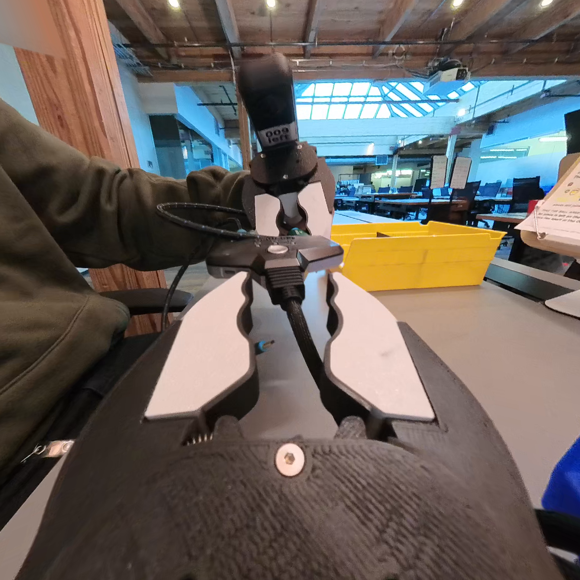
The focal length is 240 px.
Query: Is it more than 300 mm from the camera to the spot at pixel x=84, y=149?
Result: yes
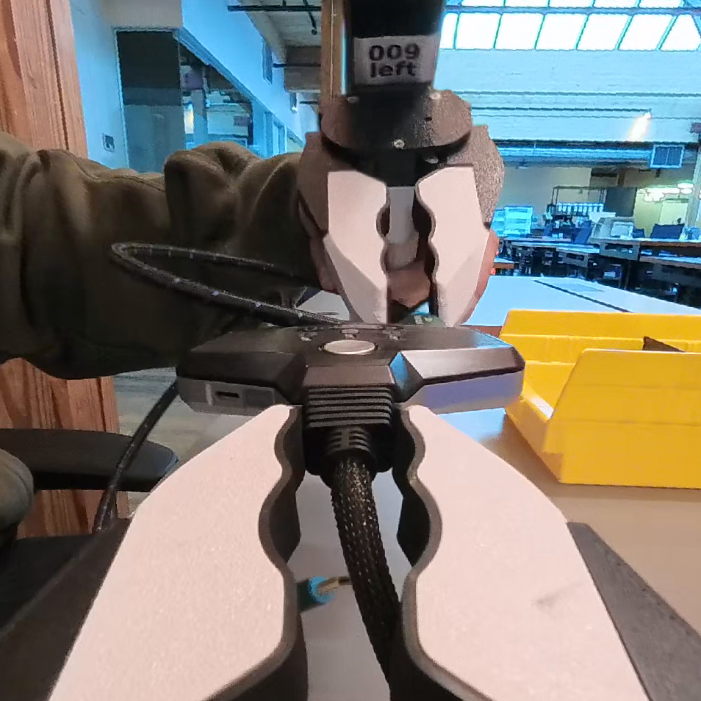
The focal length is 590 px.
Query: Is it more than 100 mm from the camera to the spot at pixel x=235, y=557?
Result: no
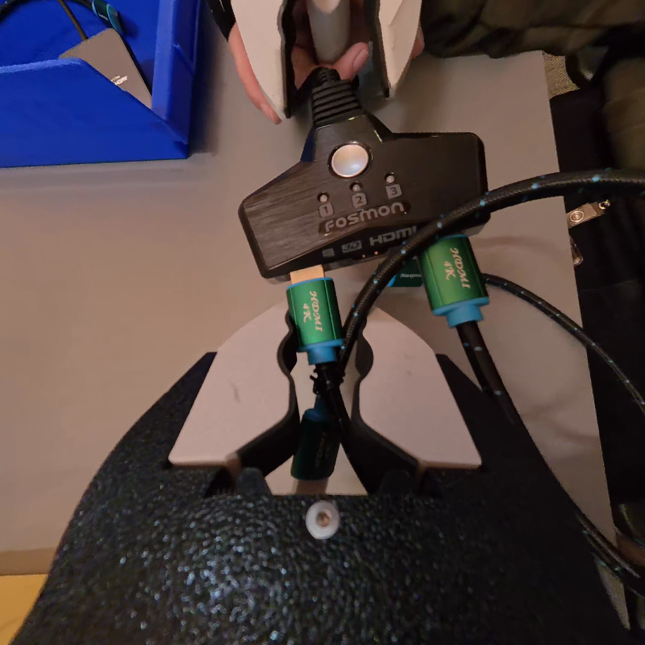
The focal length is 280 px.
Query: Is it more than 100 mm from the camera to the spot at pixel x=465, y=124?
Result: yes
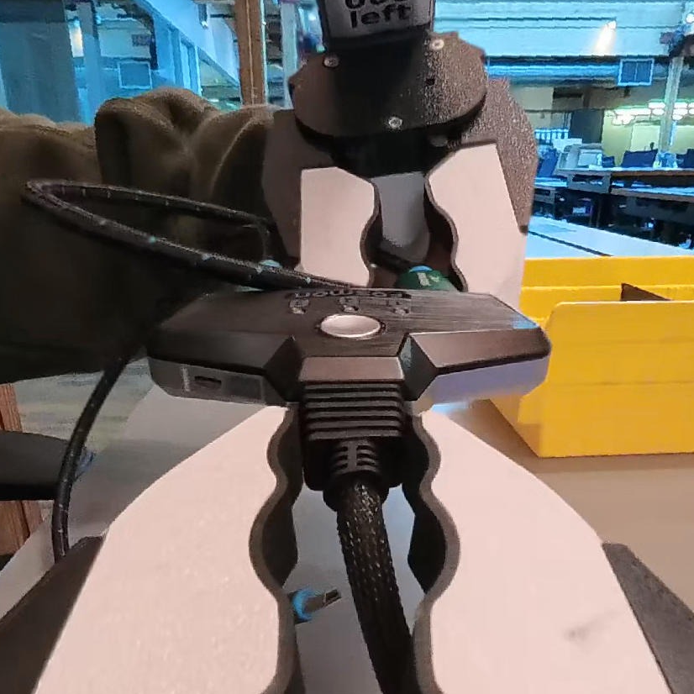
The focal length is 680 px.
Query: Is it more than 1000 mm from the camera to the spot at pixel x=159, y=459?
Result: no
